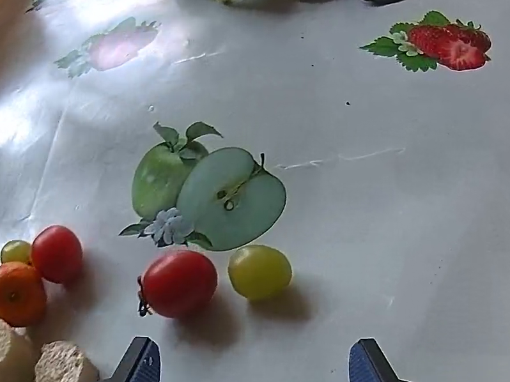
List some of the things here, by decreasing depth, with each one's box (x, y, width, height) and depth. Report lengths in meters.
- red tomato: [31, 225, 52, 59]; 0.192 m
- red tomato: [139, 250, 79, 68]; 0.164 m

